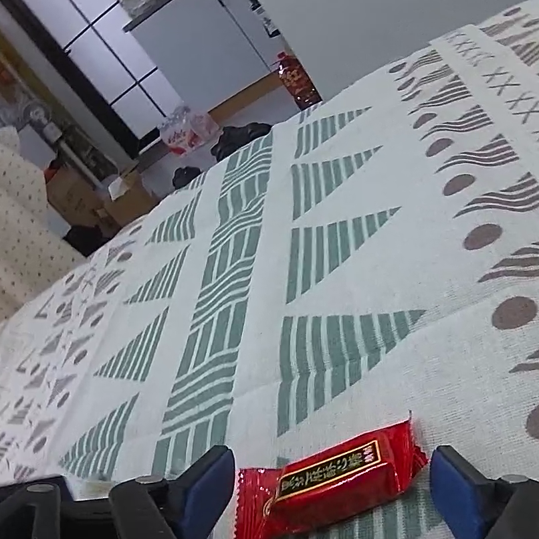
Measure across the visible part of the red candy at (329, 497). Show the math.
Actual span: about 2.4 cm
Edge pixels: (316, 453), (337, 522)
Span in pixels = sqrt((337 - 316)^2 + (522 - 453)^2) = 72 px
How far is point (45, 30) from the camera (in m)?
2.28
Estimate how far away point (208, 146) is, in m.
2.14
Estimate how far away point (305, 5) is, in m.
1.13
